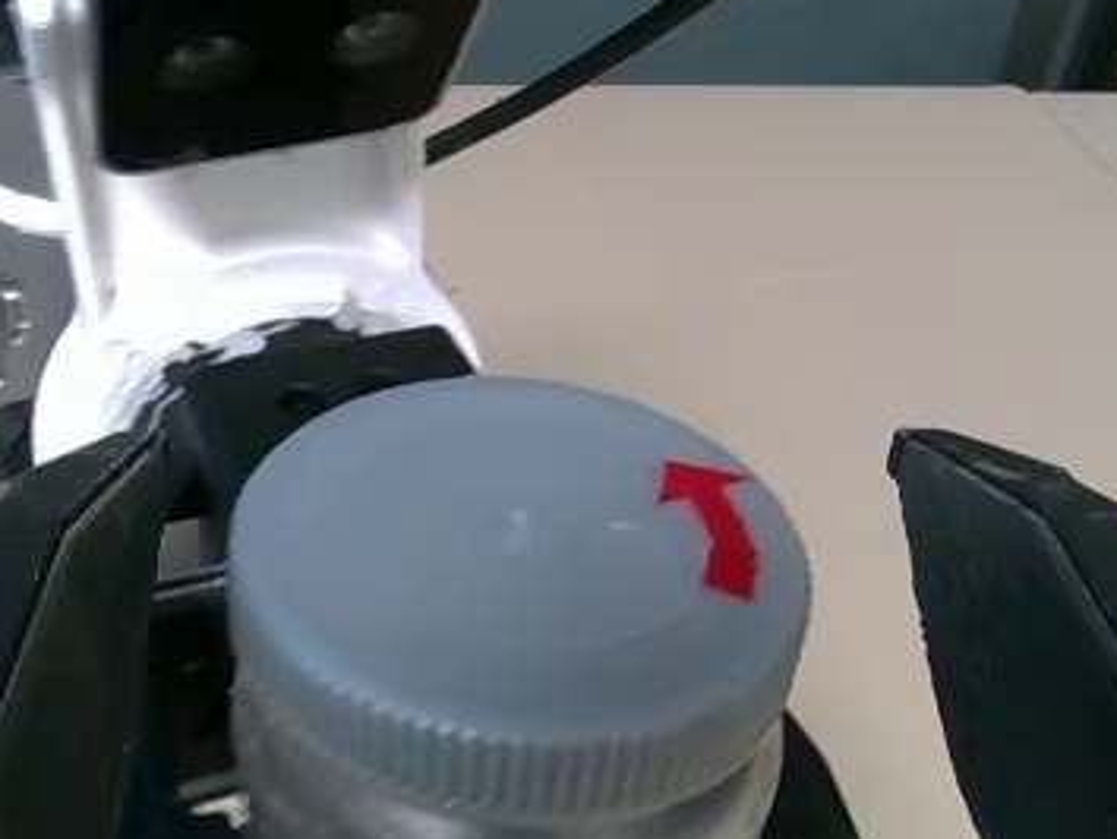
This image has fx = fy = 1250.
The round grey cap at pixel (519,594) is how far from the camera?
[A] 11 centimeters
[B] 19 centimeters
A
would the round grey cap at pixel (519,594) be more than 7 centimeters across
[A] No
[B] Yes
A
